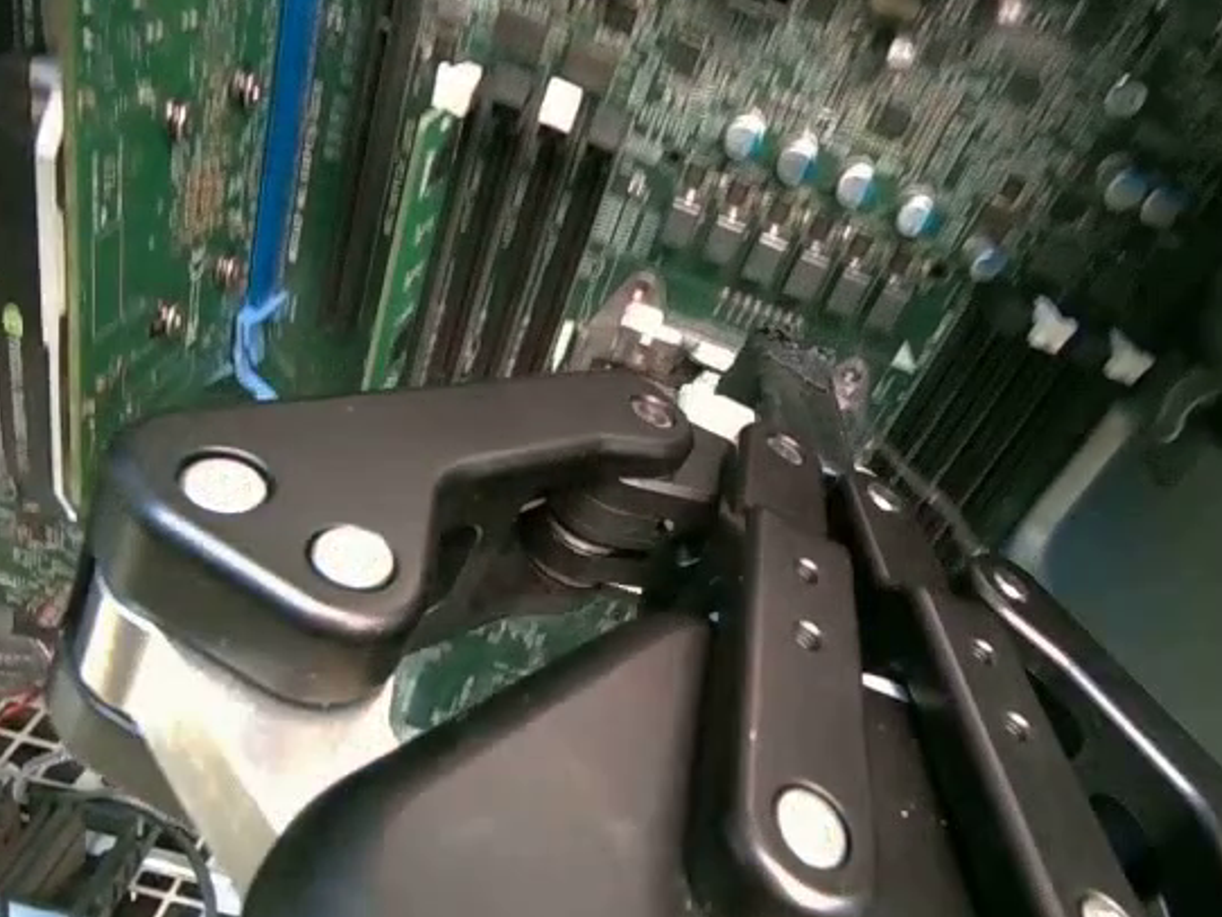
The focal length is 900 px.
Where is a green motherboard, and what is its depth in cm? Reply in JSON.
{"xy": [389, 145], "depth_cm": 19.3}
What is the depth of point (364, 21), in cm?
18.4
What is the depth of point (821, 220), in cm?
20.2
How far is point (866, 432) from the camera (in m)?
0.23
